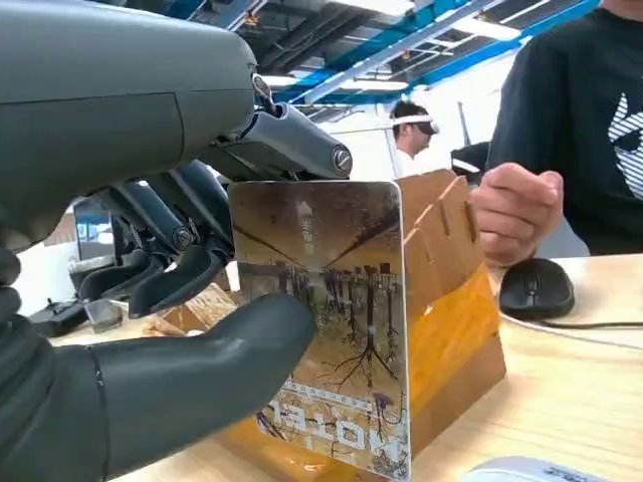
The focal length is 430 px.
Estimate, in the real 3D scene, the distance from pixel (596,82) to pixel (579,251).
Roughly 25 cm
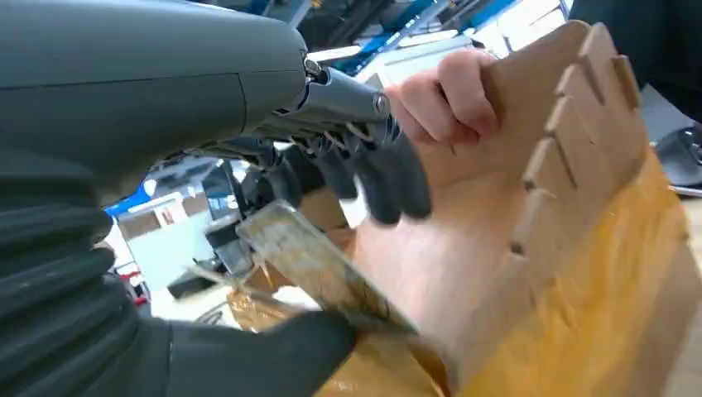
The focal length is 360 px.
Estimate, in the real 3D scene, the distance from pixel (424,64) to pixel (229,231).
Roughly 54 cm
